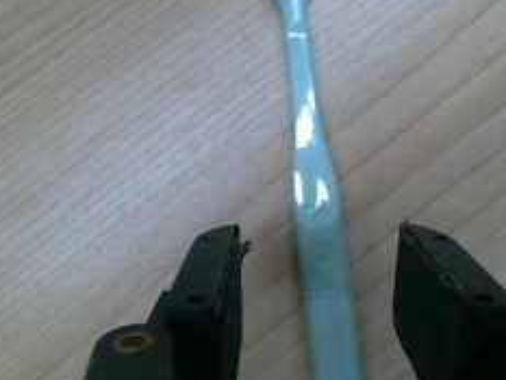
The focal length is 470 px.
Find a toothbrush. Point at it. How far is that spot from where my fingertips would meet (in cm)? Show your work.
Where the fingertips would meet: at (314, 263), depth ≈ 11.2 cm
Toothbrush: at (326, 302), depth ≈ 12.4 cm
Ahead = object depth − fingertip depth = 12.4 − 11.2 = 1.2 cm
Right of the fingertips ≈ 0.4 cm
Down from the fingertips ≈ 1.1 cm
Straight-line distance = √(ahead² + right² + down²) = √(1.2² + 0.4² + 1.1²) = 1.7 cm
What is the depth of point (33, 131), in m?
0.126
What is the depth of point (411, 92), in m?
0.120
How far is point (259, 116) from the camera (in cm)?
12.3
